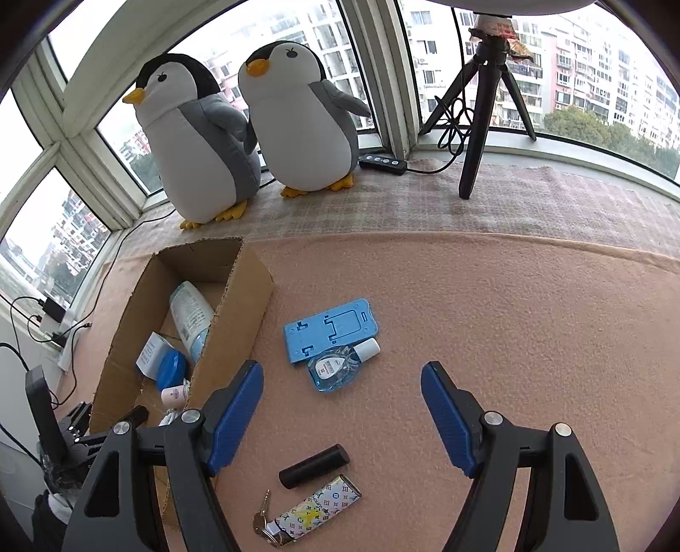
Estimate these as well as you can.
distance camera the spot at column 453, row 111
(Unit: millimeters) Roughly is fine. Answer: 233 mm
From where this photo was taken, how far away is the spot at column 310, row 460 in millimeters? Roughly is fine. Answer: 155 mm
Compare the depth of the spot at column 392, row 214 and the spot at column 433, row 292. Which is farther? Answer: The spot at column 392, row 214
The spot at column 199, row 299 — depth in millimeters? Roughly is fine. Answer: 243 mm
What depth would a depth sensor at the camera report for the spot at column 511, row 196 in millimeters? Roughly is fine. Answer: 244 mm
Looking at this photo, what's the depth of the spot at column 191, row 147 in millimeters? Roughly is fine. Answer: 273 mm
